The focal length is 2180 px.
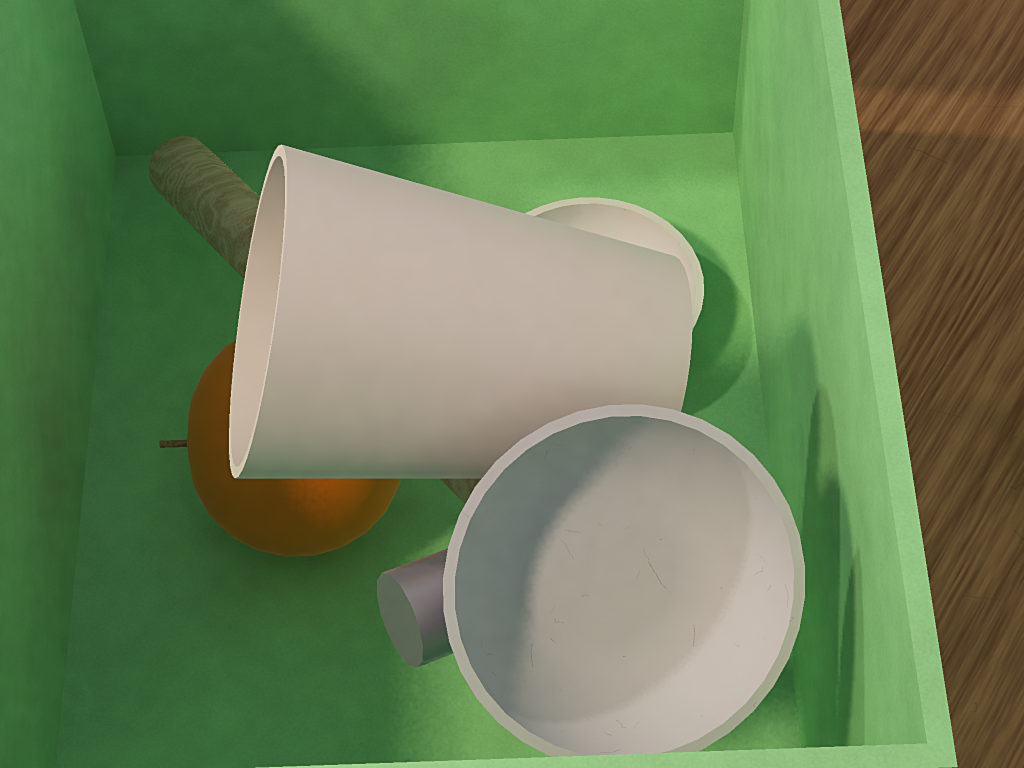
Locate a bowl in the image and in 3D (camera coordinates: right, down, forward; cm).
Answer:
(624, 584), at (3.0, 5.4, 58.3)

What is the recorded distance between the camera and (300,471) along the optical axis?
57.6 cm

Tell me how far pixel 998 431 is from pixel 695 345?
11.5 centimetres

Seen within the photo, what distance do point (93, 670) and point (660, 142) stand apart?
1.012ft

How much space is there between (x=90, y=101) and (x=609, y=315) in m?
0.33

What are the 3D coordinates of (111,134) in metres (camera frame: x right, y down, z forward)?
(-0.159, -0.099, 0.864)

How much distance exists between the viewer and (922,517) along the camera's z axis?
77.4cm

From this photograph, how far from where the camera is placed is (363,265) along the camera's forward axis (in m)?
0.55

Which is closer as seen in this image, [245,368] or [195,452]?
[245,368]

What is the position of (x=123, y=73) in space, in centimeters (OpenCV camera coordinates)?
(-14.9, -11.9, 83.5)

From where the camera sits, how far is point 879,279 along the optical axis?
1.837ft

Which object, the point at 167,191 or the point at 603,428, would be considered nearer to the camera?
the point at 603,428

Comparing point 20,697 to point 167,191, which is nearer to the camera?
point 20,697

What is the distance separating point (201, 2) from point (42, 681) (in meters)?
0.26

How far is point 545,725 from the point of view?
1.853ft

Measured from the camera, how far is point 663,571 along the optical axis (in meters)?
0.58

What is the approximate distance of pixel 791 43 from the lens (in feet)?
2.23

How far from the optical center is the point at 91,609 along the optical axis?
75.8cm
